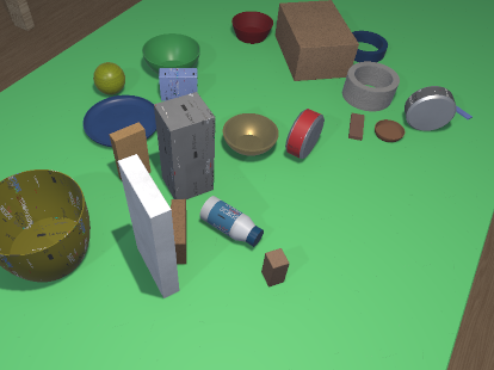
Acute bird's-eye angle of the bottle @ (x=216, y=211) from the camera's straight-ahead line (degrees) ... 61
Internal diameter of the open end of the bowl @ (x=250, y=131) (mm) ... 92
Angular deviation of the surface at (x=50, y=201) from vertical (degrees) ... 12
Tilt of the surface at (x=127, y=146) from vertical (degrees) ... 0
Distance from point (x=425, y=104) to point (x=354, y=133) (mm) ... 131
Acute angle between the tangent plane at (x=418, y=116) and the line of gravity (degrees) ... 0
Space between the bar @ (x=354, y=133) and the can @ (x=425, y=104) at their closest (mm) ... 73
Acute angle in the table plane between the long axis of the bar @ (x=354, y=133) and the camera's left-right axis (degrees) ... 78
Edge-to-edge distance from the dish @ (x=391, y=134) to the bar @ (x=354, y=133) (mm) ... 20
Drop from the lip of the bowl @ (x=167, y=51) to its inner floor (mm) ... 49
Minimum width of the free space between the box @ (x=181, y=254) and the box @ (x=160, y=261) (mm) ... 9
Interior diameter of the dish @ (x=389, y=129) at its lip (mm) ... 54
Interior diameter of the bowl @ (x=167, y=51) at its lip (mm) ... 120
